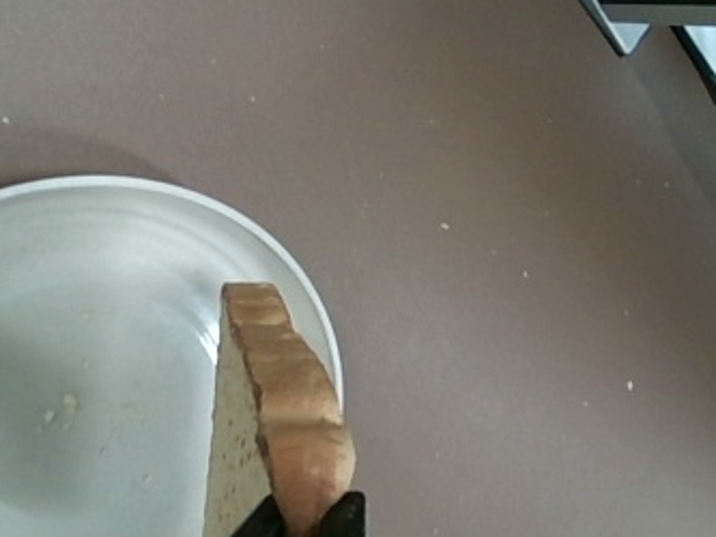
point <325, 170> or point <594, 445> nearer to camera
A) point <325, 170>
B) point <594, 445>
-> A)
is point <381, 56> further away than 400 millimeters from cam
A) Yes
B) No
-> B)
Need depth of point <102, 460> from the camera.
A) 504 millimeters
B) 298 millimeters
-> B)
Give the depth of point <319, 202> relative to the camera.
A) 335 millimeters
B) 670 millimeters
-> A)
Compute the depth of point <495, 185> in camera coordinates.
A) 261 millimeters
B) 384 millimeters
C) 177 millimeters
D) 121 millimeters
-> B)
I want to know how far point <351, 254> is from the camera.
A) 350 millimeters
B) 707 millimeters
-> A)
